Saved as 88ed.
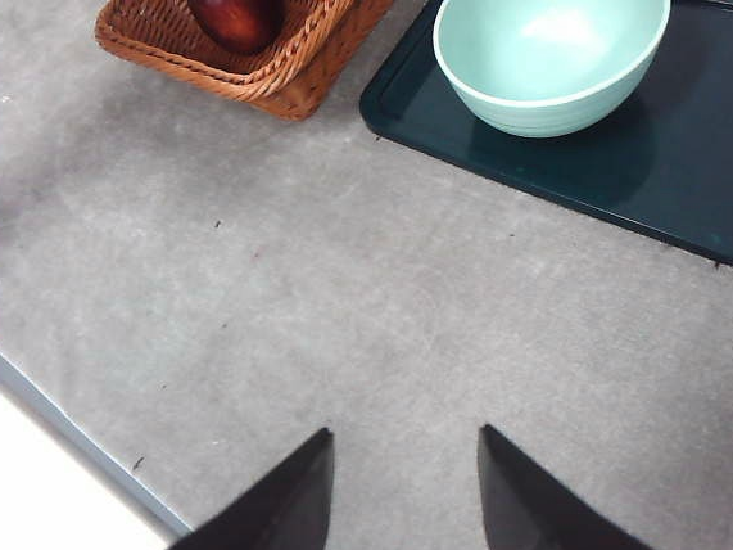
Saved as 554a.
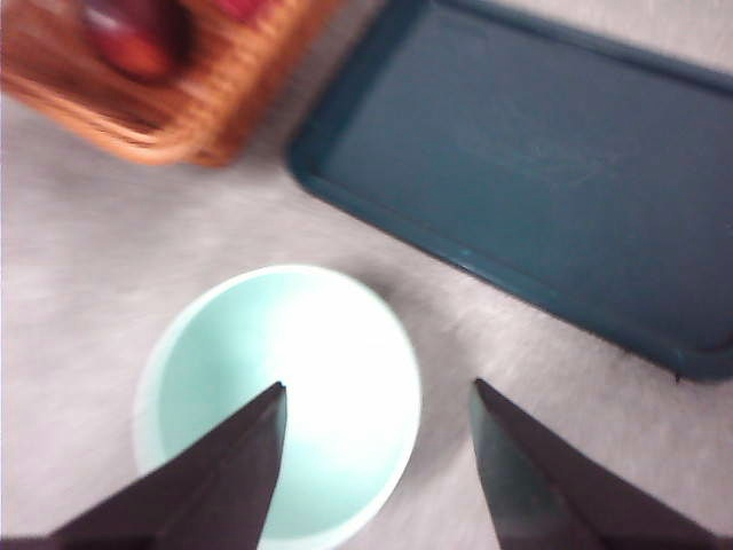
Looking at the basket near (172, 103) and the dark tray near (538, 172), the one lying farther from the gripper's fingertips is the basket.
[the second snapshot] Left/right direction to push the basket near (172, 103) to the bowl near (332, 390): right.
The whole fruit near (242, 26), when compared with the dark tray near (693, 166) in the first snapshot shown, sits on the left.
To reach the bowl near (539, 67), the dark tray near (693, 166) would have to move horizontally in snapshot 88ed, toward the left.
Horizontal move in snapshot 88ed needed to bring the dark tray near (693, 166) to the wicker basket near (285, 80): left.
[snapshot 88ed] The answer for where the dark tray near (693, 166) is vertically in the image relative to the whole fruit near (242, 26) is down.
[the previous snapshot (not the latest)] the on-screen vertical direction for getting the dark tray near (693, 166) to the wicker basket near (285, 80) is up
